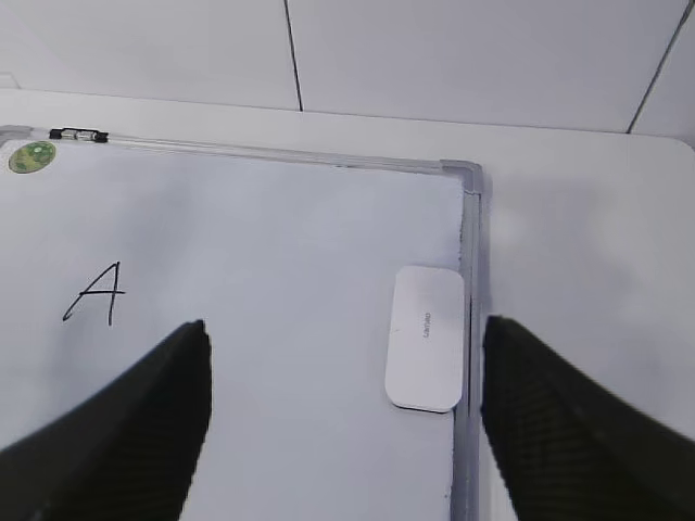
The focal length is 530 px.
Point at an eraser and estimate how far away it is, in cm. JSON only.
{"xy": [425, 338], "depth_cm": 45.8}
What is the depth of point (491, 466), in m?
0.417
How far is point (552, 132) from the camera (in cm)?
63.5
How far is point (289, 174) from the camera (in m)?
0.608
